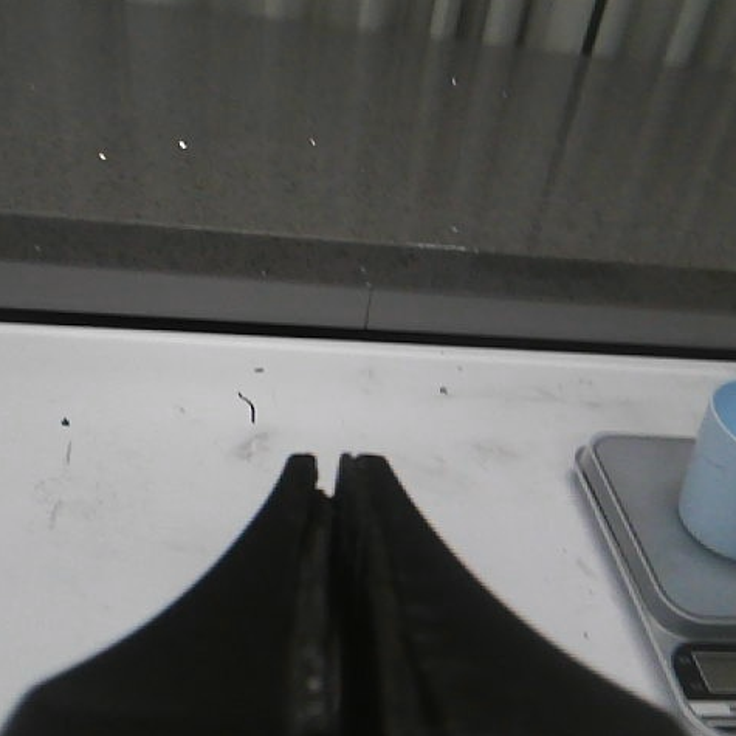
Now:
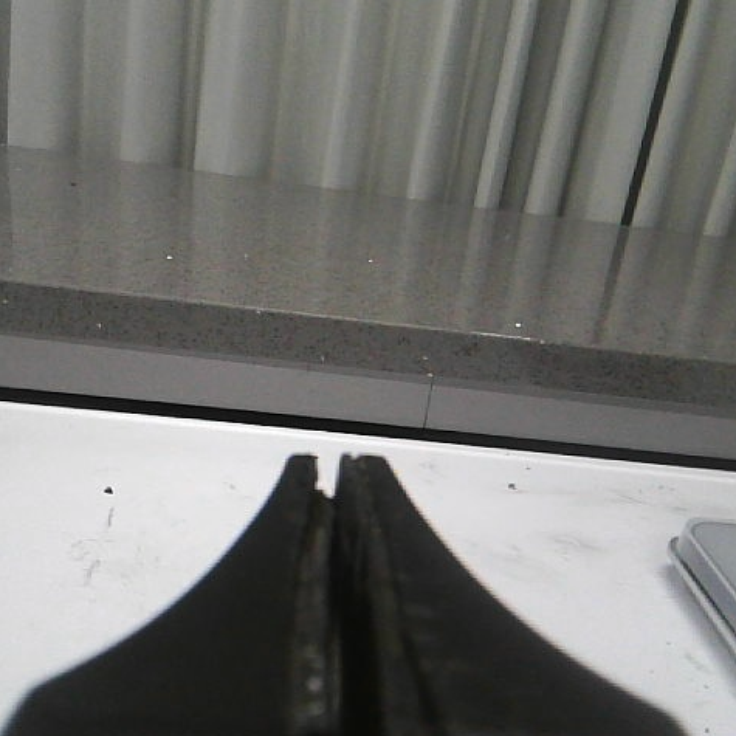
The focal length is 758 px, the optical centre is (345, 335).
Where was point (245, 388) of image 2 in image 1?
[190, 299]
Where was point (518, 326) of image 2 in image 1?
[455, 230]
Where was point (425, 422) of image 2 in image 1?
[364, 324]
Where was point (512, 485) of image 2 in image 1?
[443, 390]
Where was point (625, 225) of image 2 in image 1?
[585, 55]
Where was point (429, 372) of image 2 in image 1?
[367, 281]
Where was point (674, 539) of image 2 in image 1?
[580, 450]
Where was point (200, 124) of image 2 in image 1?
out of view
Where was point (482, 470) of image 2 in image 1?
[417, 372]
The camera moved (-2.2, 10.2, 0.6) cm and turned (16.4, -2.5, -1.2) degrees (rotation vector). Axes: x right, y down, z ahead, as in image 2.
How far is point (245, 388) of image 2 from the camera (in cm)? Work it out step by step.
Match in image 1: (190, 299)
Lens distortion: small
With the camera's turn undone = (190, 299) rotated by (-16.4, 2.5, 1.2) degrees = (219, 516)
Disparity in y = 516 - 388 = 128 px
Pixels from centre = 516 - 335 = 181 px
Depth = (focal length * move down - pixels from centre * move ahead) / disparity = (758 * 10.2 - 181 * 0.6) / 128 = (7731.6 - 108.6) / 128 = 7623 / 128 = 59.6 cm
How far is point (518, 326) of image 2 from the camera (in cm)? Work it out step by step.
Match in image 1: (455, 230)
Lens distortion: small
With the camera's turn undone = (455, 230) rotated by (-16.4, 2.5, 1.2) degrees = (489, 451)
Disparity in y = 451 - 326 = 125 px
Pixels from centre = 451 - 335 = 116 px
Depth = (focal length * move down - pixels from centre * move ahead) / disparity = (758 * 10.2 - 116 * 0.6) / 125 = (7731.6 - 69.6) / 125 = 7662 / 125 = 61.3 cm
